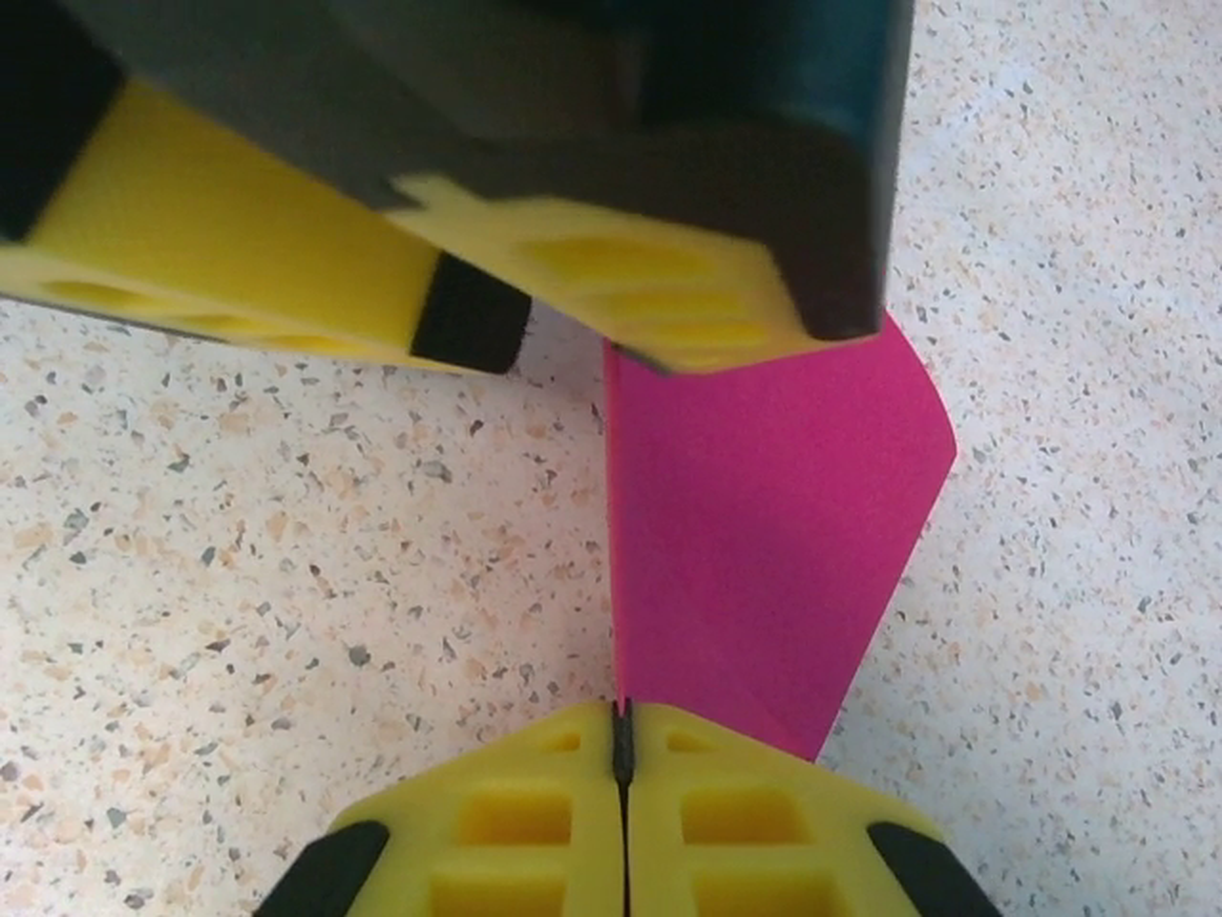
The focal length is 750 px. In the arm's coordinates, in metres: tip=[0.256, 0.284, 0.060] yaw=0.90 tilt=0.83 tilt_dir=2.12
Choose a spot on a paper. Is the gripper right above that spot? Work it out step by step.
Paper: at (764, 554)
Where the gripper would land: (530, 731)
Gap right in the image ~ 0.050 m
Gap up in the image ~ 0.036 m
Image right, in the arm's axes = (cos(yaw), sin(yaw)) = (cos(0.90), sin(0.90)) = (0.622, 0.783)
Image up, in the arm's axes = (-sin(yaw), cos(yaw)) = (-0.783, 0.622)
Move = gap right * image right + gap up * image up = 0.050 * (0.622, 0.783) + 0.036 * (-0.783, 0.622) = (0.003, 0.062) m
Goal = tip + move = (0.256, 0.284) + (0.003, 0.062) = (0.259, 0.346) m
Length of the move = sqrt(0.003**2 + 0.062**2) = 0.062 m
Lined up (within 0.02 m)? 0.062 >= 0.02, so no
